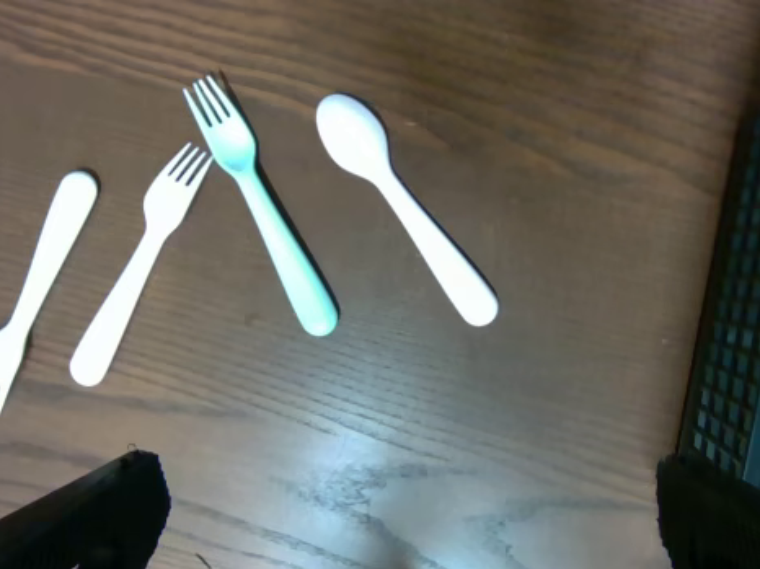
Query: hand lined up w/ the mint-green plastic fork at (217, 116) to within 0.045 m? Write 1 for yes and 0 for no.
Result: 0
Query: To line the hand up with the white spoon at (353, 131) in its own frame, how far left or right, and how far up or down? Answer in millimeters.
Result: Aligning the claw with the white spoon at (353, 131) in the tool frame takes 30 mm left and 22 mm up.
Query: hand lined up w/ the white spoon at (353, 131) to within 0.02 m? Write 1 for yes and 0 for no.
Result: 0
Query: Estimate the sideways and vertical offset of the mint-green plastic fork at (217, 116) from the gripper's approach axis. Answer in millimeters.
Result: It's 109 mm left and 30 mm up in the gripper's frame.
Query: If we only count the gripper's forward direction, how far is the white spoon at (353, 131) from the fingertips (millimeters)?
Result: Something like 244 mm.
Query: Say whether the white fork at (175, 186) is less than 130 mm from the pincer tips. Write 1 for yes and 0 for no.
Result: 0
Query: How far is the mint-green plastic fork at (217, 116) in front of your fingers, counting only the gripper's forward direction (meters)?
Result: 0.250 m forward.
